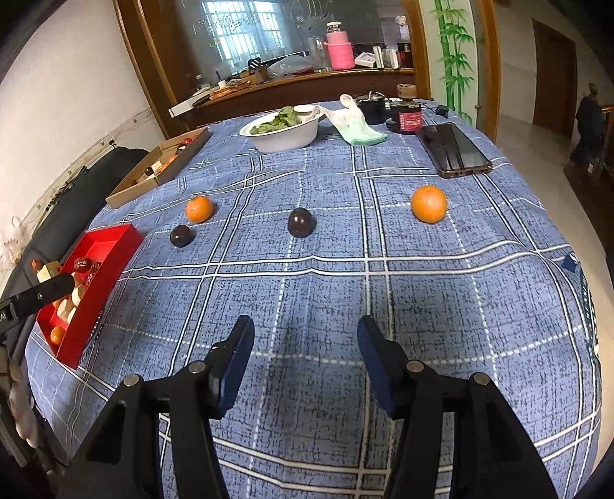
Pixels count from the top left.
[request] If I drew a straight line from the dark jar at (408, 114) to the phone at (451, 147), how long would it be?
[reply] roughly 0.109 m
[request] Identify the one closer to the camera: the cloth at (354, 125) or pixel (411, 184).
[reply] pixel (411, 184)
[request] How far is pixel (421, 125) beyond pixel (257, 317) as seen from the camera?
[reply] roughly 0.155 m
